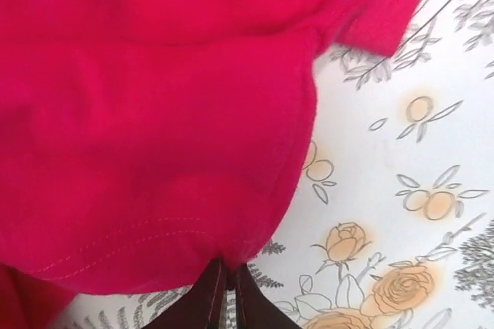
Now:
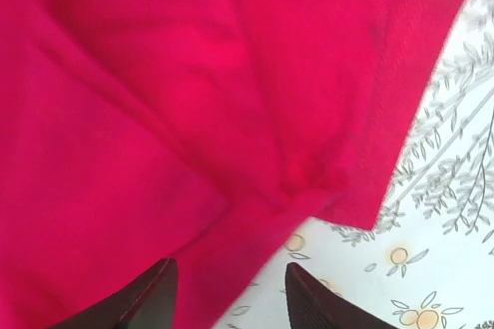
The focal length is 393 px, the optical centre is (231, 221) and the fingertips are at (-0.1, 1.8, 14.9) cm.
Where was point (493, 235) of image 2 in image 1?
out of view
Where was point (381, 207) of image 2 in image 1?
[409, 26]
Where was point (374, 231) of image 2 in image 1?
[392, 65]
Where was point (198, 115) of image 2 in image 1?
out of view
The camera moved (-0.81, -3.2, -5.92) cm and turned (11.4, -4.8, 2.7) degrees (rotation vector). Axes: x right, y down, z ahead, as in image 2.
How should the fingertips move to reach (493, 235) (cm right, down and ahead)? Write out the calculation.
Match in image 1: out of view, so can't triangulate
Depth ~ 18.5 cm
Right of the camera ~ 12.5 cm
Down from the camera ~ 0.7 cm
From the fingertips = (right, down, depth) - fingertips = (12.5, 0.7, 18.5) - (-0.1, 1.8, 14.9) = (12.6, -1.1, 3.6) cm
Is that point where the fingertips would close? no
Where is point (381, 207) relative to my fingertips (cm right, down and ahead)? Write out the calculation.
Match in image 1: (409, 26)
Lens distortion: small
With the camera's turn undone = (409, 26) rotated by (-11.4, 4.8, -2.7) degrees = (427, 102)
Parallax in y = 102 - 207 = -105 px
Pixels from centre = 102 - 221 = -119 px
Depth = (focal length * move down - pixels from centre * move ahead) / parallax = (393 * (-3.2) - (-119) * (-5.92)) / (-105) = (-1257.6 - 704.48) / (-105) = -1962.08 / (-105) = 18.7 cm
Right of the camera = (x - centre x) * depth / focal length = (381 - 231) * 18.7 / 393 = 7.1 cm
Down from the camera = (y - centre y) * depth / focal length = (207 - 221) * 18.7 / 393 = -0.7 cm
From the fingertips = (right, down, depth) - fingertips = (7.1, -0.7, 18.7) - (-0.1, 1.8, 14.9) = (7.2, -2.5, 3.8) cm
Is that point where the fingertips would close? no
